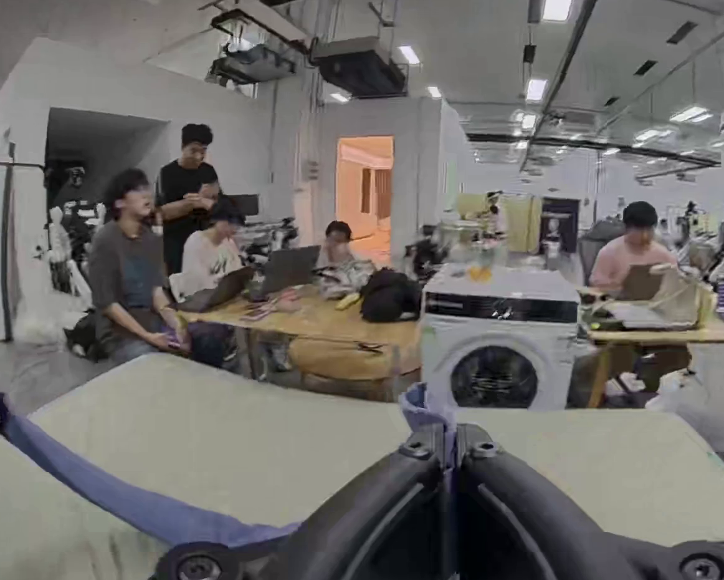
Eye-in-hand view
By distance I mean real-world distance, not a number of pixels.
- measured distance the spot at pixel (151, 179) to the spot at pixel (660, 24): 9.2 meters.
